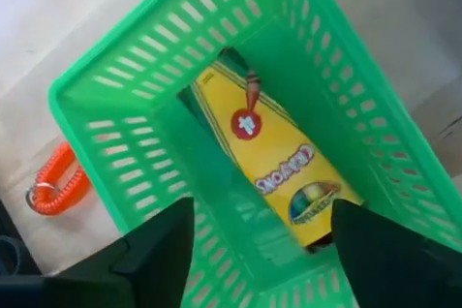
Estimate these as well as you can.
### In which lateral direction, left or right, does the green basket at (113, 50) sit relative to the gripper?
left

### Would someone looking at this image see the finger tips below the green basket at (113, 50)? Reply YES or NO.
YES

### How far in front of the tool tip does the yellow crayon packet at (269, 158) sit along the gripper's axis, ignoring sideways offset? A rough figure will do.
about 4 cm

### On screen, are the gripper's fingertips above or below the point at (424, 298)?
above

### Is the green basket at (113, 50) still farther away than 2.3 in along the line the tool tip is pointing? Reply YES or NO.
NO

